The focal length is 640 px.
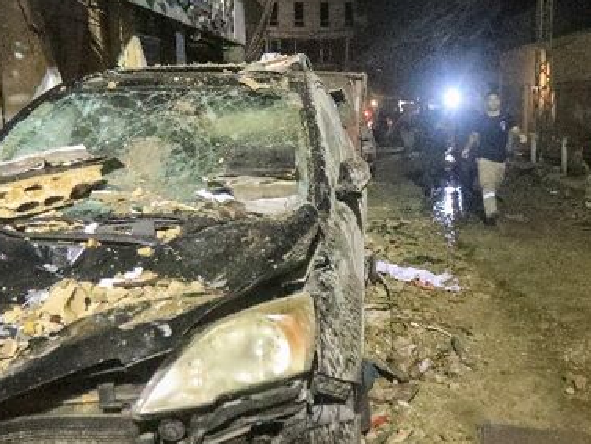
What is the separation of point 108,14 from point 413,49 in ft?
95.5

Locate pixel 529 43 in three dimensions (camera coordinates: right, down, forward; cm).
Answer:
(680, -515, 1883)

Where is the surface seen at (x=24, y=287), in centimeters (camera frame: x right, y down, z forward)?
(-94, 23, 223)

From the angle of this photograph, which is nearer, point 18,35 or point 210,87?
point 210,87

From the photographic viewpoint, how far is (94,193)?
2966mm

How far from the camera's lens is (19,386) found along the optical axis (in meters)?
1.78

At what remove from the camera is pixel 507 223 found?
28.0 ft

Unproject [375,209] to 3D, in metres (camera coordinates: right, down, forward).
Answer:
(1.22, -0.18, 9.72)

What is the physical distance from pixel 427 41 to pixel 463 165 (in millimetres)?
27554

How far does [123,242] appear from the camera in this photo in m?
2.46

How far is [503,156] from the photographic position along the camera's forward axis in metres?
8.20

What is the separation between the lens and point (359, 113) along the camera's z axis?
9.76 meters

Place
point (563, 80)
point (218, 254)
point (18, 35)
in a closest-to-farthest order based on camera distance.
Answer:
point (218, 254)
point (18, 35)
point (563, 80)

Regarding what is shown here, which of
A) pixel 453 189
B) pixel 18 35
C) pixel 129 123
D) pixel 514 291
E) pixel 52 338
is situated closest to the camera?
pixel 52 338

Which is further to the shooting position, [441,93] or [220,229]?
[441,93]

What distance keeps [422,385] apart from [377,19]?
40.8 meters

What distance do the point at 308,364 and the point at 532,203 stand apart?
930 cm

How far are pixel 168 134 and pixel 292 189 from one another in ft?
2.83

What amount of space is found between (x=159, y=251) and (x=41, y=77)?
6.86 m

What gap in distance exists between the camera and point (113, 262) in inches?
91.7

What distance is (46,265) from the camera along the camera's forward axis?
7.70 feet

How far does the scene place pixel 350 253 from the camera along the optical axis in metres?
2.83
